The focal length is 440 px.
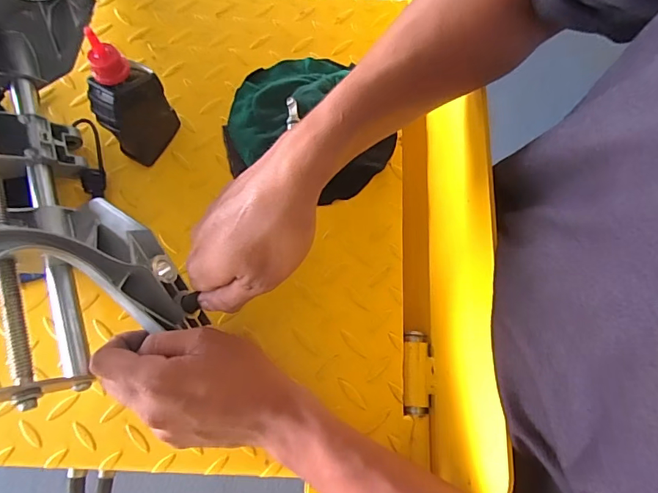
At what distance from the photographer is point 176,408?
30.1 cm

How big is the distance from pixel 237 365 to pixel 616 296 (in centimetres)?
23.8

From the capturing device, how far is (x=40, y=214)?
1.174 feet

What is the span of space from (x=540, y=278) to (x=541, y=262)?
10 millimetres

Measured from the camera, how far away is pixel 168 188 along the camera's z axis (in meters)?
0.424

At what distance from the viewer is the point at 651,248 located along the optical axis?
0.647ft

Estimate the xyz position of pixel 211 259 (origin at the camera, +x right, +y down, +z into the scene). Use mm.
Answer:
(-78, 8, 297)

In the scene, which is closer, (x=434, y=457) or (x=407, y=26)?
(x=407, y=26)

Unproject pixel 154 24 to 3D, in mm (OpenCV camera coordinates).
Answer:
(-187, -238, 476)

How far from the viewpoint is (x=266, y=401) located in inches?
12.50

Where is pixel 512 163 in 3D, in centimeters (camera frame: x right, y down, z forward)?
(13.7, -6.2, 33.0)

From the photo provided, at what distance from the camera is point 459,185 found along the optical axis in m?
0.392

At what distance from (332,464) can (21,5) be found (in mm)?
456

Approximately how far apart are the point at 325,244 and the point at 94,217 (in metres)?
0.198

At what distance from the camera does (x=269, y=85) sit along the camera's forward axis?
447mm

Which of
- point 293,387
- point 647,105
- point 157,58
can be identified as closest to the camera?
point 647,105

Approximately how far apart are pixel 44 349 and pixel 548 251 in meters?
0.398

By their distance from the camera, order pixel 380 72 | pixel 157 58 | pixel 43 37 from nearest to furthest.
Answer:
pixel 380 72
pixel 43 37
pixel 157 58

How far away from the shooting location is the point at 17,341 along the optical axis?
29.3 cm

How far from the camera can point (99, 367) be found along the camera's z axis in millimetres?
307

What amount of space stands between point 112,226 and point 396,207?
25.1 cm

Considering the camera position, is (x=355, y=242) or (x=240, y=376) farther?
(x=355, y=242)

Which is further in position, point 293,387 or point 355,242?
point 355,242
